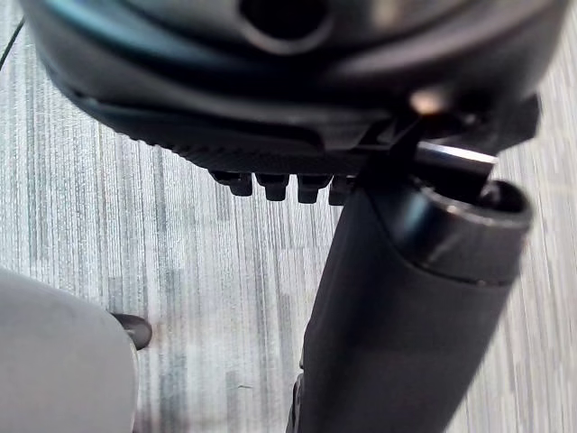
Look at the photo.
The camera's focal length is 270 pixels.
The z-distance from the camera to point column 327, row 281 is 6.3 centimetres.
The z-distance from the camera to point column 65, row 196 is 48.7 centimetres.
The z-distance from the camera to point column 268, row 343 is 60.1 centimetres.
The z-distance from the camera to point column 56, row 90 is 49.3 centimetres.
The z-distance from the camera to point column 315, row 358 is 6.5 centimetres.
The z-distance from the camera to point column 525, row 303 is 104.2 centimetres.
